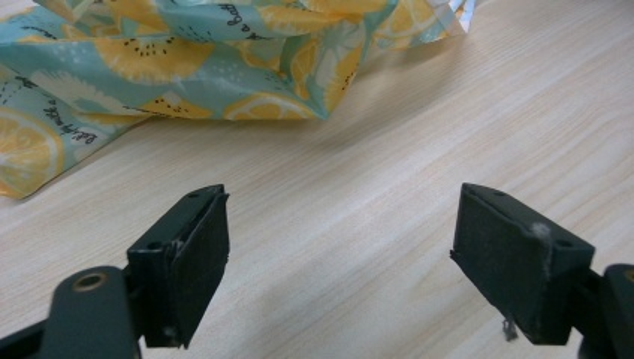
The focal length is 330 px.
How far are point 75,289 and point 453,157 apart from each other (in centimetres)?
15.9

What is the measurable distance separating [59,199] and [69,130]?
39 millimetres

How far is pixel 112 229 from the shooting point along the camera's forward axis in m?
0.15

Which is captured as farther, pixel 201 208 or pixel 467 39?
pixel 467 39

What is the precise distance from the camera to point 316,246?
0.461 ft

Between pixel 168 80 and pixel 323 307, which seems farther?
pixel 168 80

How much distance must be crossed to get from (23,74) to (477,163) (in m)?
0.23

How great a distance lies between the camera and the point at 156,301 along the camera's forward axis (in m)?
0.07

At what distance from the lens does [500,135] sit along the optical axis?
0.17 metres

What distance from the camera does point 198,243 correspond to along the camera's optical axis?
7.5 centimetres

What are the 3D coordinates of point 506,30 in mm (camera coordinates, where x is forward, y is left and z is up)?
(224, -132, 104)

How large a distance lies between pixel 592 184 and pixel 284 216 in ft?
0.49

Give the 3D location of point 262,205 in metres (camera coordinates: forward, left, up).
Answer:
(0.151, 0.025, -0.012)

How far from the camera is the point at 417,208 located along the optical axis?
150 millimetres

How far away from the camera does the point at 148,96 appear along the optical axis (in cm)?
16.1

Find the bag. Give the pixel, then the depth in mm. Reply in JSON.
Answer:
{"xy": [186, 60], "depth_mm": 157}

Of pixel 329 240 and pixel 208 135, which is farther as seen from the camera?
pixel 208 135

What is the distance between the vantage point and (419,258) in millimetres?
137
